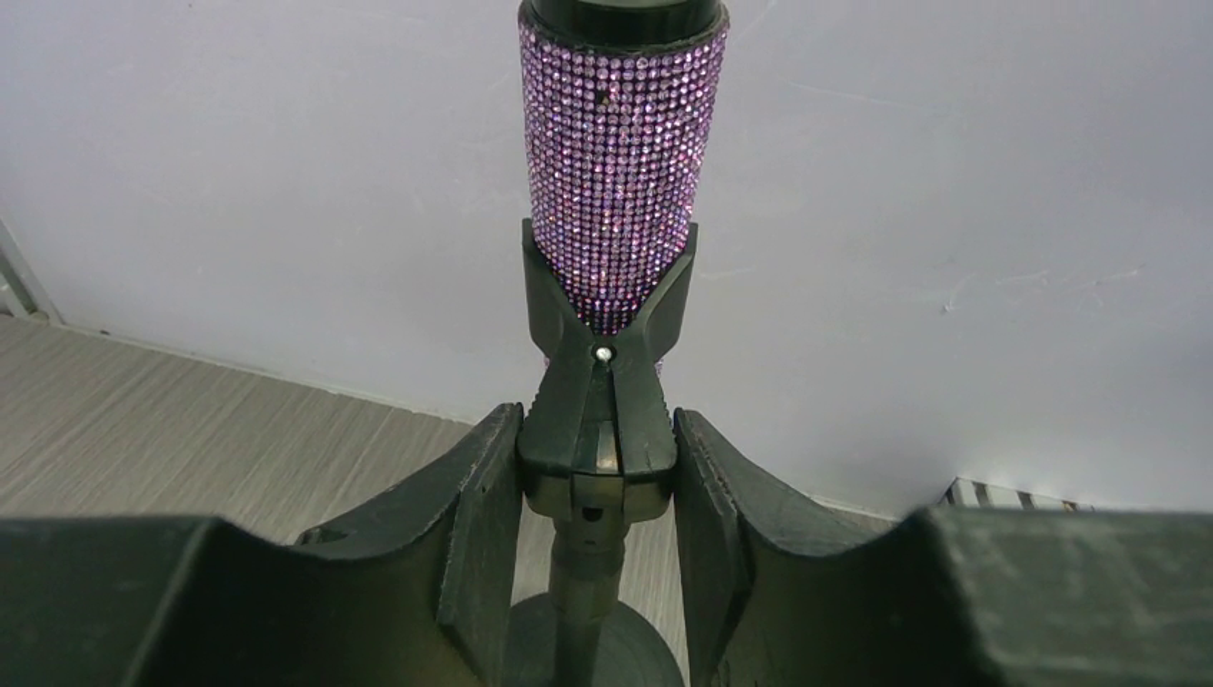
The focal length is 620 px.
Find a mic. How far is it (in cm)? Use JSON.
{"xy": [621, 56], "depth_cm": 10.3}
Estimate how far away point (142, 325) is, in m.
0.465
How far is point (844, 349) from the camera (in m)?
0.368
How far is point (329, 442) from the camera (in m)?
0.386
